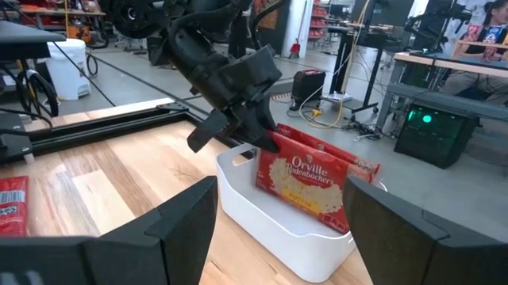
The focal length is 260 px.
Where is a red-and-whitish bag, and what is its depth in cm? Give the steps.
Position in the image: (302, 174)
Opposite edges: (296, 206), (323, 151)
Size in pixels = √((323 - 296)² + (206 - 151)²) = 61 px
Actual size ≈ 8.9 cm
Depth = focal length × actual size / size in pixels = 260 × 8.9 / 61 = 37.9 cm
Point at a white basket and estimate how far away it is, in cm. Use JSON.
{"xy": [307, 245], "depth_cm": 26.1}
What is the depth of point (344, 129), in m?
2.781
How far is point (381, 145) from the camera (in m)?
2.436
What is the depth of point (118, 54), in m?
4.835
